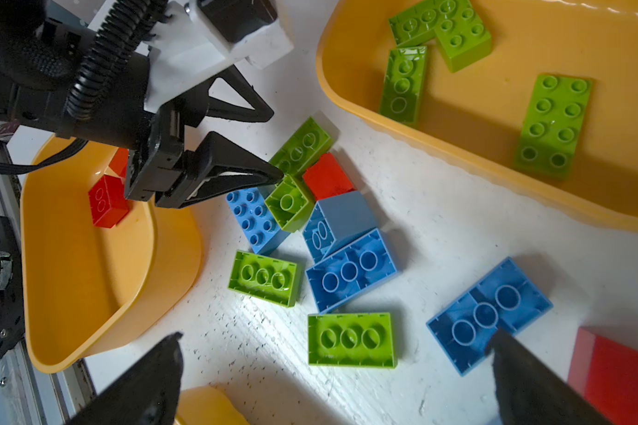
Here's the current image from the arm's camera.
### Reading the picture like a line of English text, which of the blue brick at (504, 301) or the blue lego at (341, 220) would you reach first?
(A) the blue lego (B) the blue brick
(A) the blue lego

### Which direction should the green lego at (267, 278) be nudged, right or left, to bring it sideways toward the blue brick at (504, 301) in the picture?
(A) right (B) left
(A) right

### To get closer to the green lego at (267, 278), which way should the gripper slide sideways in the camera's view, right or left?
(A) left (B) right
(A) left

